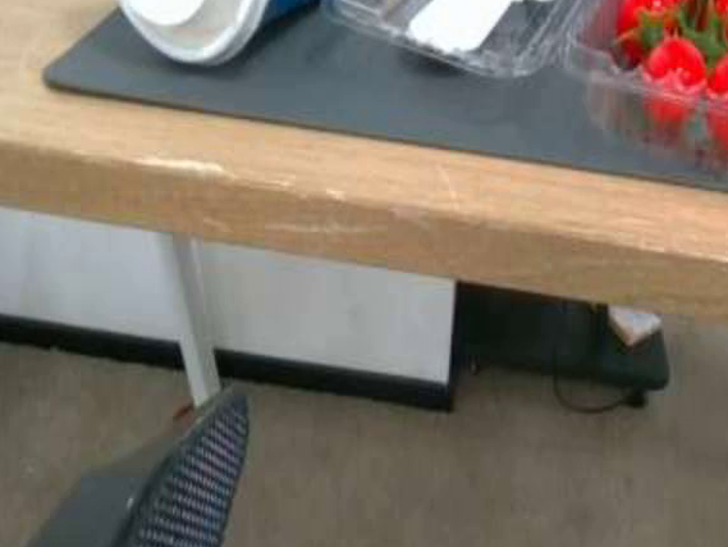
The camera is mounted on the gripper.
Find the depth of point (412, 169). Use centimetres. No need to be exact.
23 centimeters
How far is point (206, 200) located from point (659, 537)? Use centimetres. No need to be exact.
96 centimeters
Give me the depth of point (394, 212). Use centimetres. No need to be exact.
22 centimeters
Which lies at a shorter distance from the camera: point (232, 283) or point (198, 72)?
Point (198, 72)
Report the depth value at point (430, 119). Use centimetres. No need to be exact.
25 centimeters
